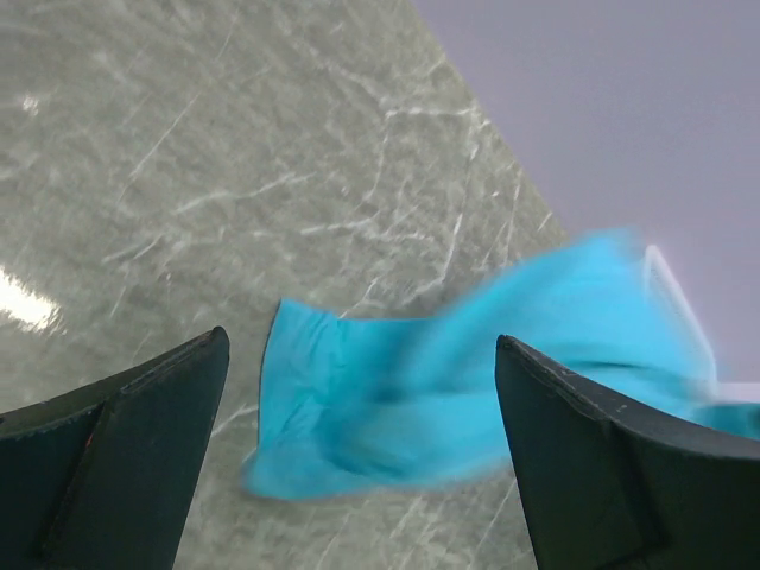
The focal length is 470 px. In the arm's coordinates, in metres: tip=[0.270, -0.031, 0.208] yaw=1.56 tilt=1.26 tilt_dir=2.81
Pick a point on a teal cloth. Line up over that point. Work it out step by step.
Teal cloth: at (330, 428)
Spot straight below the gripper: (146, 368)
Error right in the picture ≈ 0.141 m
Error up in the picture ≈ -0.037 m
Picture right, in the arm's axes = (cos(yaw), sin(yaw)) = (cos(1.56), sin(1.56)) = (0.011, 1.000)
Picture up, in the arm's axes = (-sin(yaw), cos(yaw)) = (-1.000, 0.011)
Move = error right × picture right + error up × picture up = 0.141 × (0.011, 1.000) + (-0.037) × (-1.000, 0.011) = (0.039, 0.141) m
Target = tip + move = (0.270, -0.031) + (0.039, 0.141) = (0.309, 0.110) m
Length of the move = √(0.039² + 0.141²) = 0.146 m
Lined up to begin with (within 0.02 m)? 0.146 ≥ 0.02, so no
